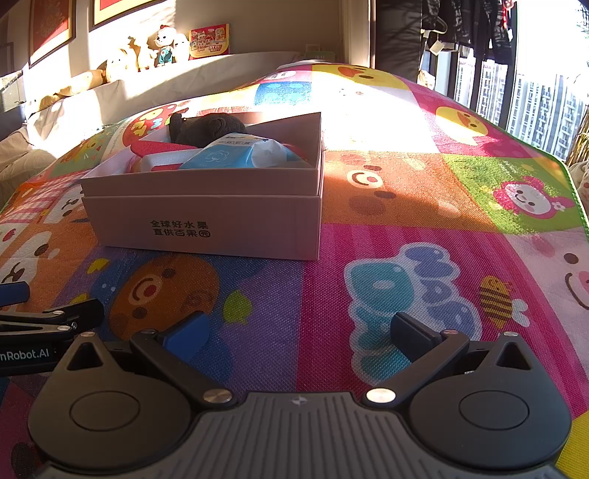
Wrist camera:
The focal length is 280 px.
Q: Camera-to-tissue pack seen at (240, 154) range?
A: Around 19.5 cm.
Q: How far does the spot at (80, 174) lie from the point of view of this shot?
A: Around 39.1 cm.
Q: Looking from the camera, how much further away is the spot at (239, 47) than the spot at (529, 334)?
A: Around 116.2 cm.
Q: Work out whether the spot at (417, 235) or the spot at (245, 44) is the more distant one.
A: The spot at (245, 44).
